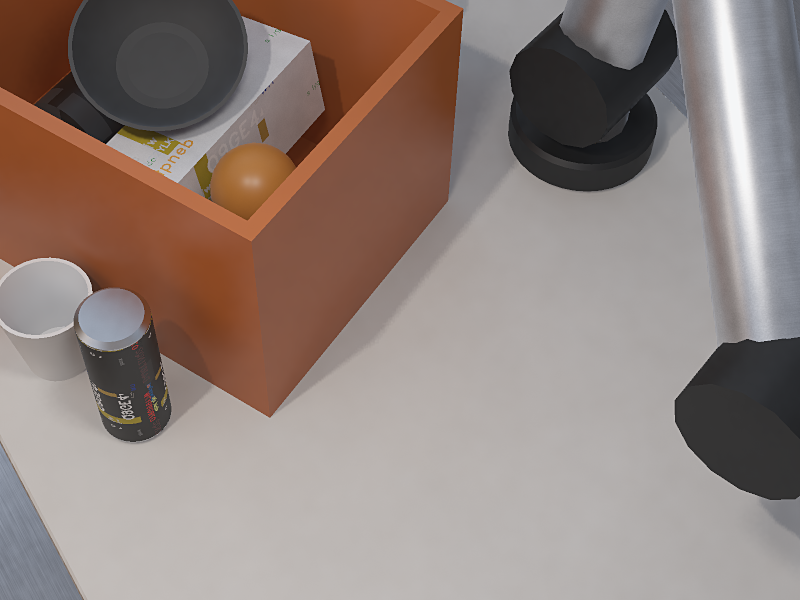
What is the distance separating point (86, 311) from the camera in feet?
3.112

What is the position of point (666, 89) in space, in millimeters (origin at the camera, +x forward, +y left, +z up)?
(2285, -442, 349)

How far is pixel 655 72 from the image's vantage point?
1143mm

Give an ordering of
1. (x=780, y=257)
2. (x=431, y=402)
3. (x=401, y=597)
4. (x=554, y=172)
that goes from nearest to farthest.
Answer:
(x=780, y=257) → (x=401, y=597) → (x=431, y=402) → (x=554, y=172)

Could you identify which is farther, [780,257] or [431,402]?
[431,402]

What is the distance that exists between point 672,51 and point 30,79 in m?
0.558

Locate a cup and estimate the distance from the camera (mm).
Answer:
(45, 310), 1081 mm

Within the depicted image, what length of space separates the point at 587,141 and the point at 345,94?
0.204 metres

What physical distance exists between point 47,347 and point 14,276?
2.56 inches

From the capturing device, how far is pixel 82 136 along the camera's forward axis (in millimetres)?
927

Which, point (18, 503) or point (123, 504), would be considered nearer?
point (123, 504)

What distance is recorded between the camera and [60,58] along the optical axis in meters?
1.242

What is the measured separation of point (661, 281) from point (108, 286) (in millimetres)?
448

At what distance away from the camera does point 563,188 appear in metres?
1.193

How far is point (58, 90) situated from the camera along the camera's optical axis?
1148mm

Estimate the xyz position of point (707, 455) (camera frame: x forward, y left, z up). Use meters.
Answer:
(0.896, -0.200, -0.101)

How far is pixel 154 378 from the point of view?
3.250 ft

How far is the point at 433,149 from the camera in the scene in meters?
1.094

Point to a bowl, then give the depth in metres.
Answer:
[157, 59], 1.041 metres
